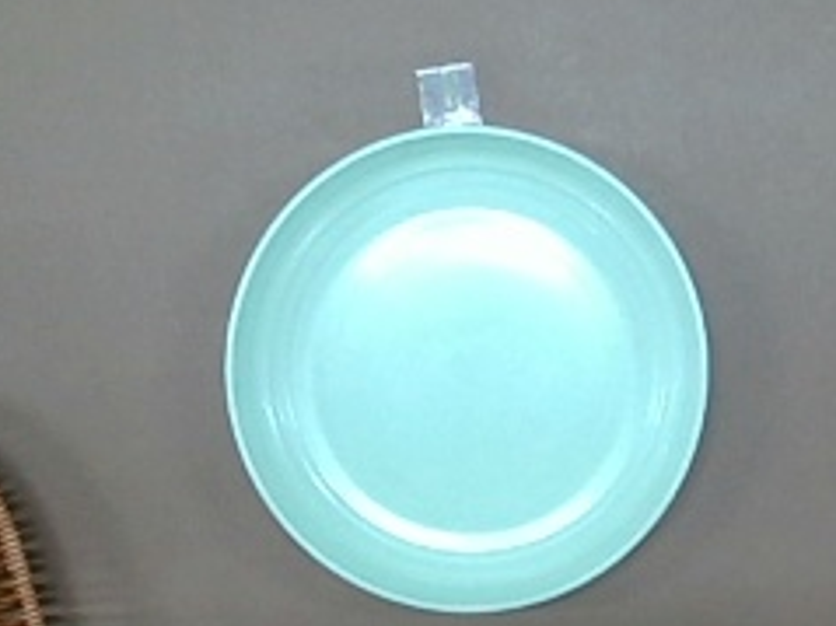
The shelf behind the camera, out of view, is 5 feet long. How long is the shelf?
The shelf is 5 feet long.
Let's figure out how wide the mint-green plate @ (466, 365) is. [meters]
0.198
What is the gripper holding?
No gripper is visible in the photo, and nothing appears to be held.
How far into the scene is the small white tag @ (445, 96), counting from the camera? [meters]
0.563
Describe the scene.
A round, shiny mint-green plate sits against a plain grey surface, with a small clear or whitish tab sticking out from behind its top edge. Part of a brown, woven-looking object shows in the bottom left corner.
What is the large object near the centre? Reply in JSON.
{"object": "plate"}
